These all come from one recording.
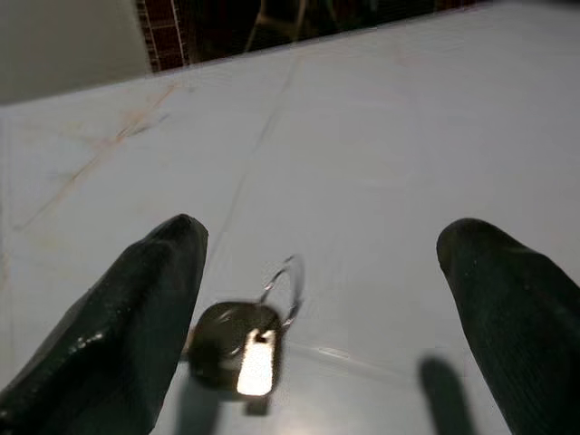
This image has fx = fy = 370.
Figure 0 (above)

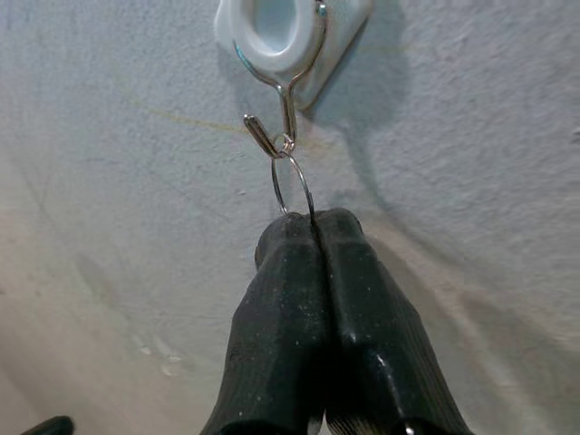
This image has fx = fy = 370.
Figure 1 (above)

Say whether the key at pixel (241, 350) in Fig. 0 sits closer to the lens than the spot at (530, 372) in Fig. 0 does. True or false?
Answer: false
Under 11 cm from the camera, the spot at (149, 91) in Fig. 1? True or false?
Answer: false
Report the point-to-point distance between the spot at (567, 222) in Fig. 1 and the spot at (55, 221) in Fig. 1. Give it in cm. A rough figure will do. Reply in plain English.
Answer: Just about 32 cm.
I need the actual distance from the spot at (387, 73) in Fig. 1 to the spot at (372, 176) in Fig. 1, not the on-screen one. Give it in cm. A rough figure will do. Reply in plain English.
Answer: Around 3 cm, point to point.
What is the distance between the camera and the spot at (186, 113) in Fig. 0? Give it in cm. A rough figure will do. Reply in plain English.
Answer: It's roughly 31 cm from the lens.
